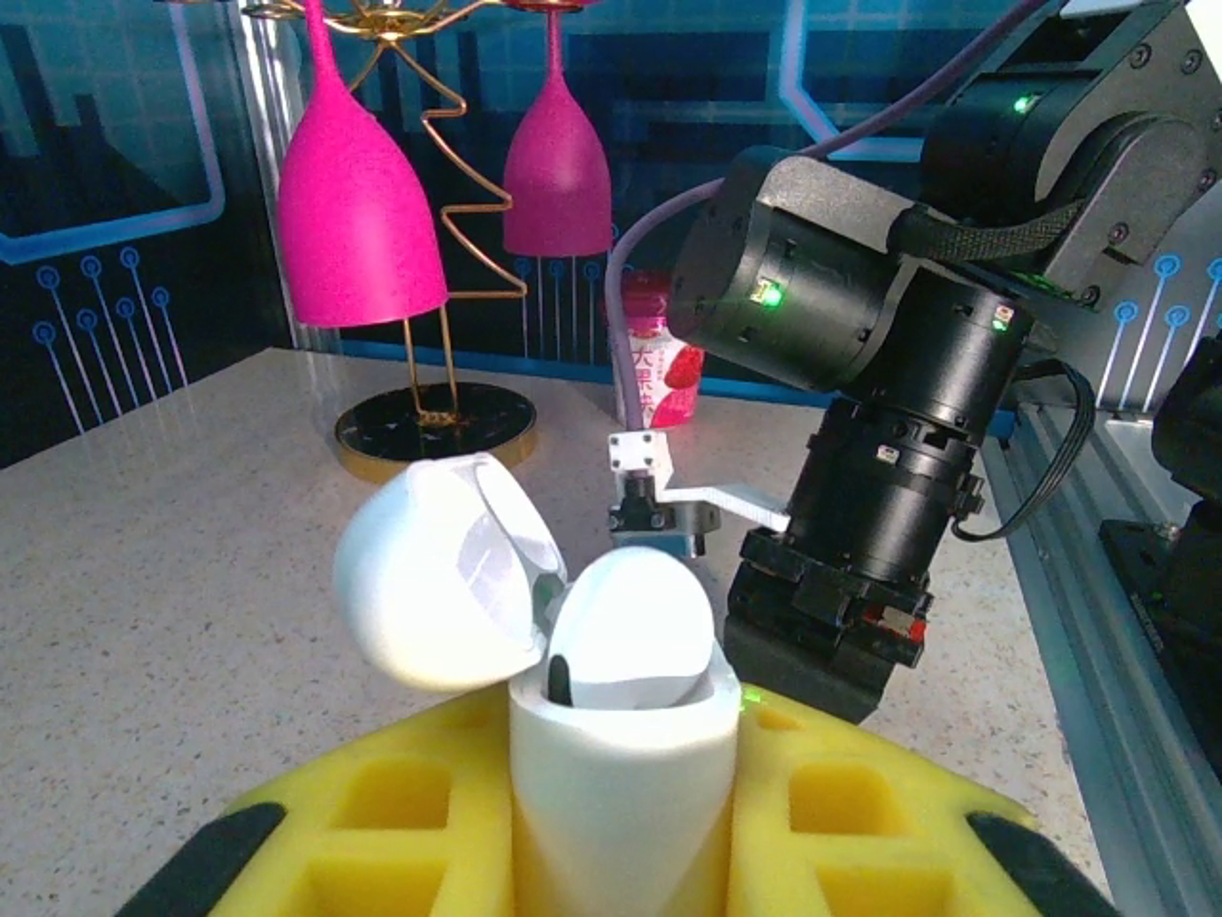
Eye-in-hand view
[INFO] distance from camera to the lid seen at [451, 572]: 7.0 cm
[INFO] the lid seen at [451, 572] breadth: 2.4 cm
